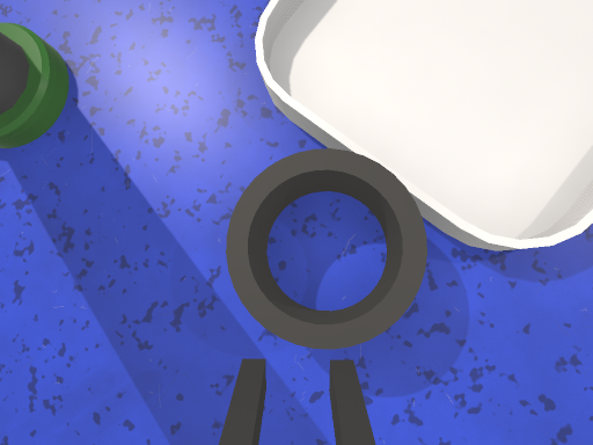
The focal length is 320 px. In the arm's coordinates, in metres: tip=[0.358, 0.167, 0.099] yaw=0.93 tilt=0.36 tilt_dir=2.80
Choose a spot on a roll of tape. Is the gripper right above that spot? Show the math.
Roll of tape: pixel (295, 185)
Spot straight below the gripper: (310, 335)
Error right in the picture ≈ -0.010 m
Error up in the picture ≈ 0.077 m
Picture right, in the arm's axes = (cos(yaw), sin(yaw)) = (cos(0.93), sin(0.93)) = (0.598, 0.802)
Picture up, in the arm's axes = (-sin(yaw), cos(yaw)) = (-0.802, 0.598)
Move = error right × picture right + error up × picture up = -0.010 × (0.598, 0.802) + 0.077 × (-0.802, 0.598) = (-0.068, 0.038) m
Goal = tip + move = (0.358, 0.167) + (-0.068, 0.038) = (0.290, 0.205) m
Distance to move = √((-0.068)² + 0.038²) = 0.078 m
Lined up (within 0.02 m)? 0.078 ≥ 0.02, so no
